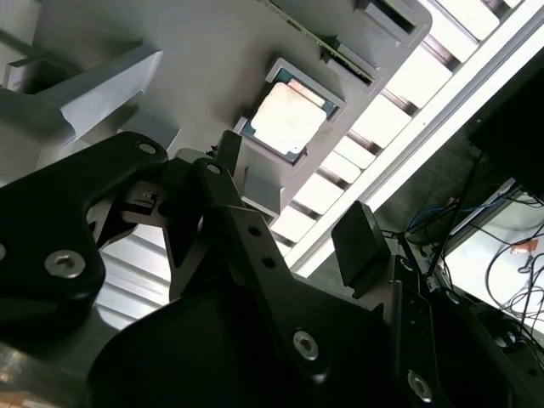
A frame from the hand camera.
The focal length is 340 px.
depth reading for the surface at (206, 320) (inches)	2.6
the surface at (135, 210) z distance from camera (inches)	4.0
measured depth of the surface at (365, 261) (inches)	5.1
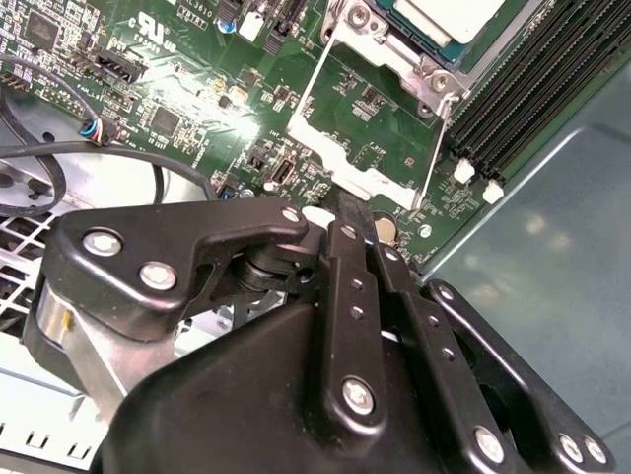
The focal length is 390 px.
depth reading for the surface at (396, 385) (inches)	3.1
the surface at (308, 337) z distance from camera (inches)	3.1
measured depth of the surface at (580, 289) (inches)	5.9
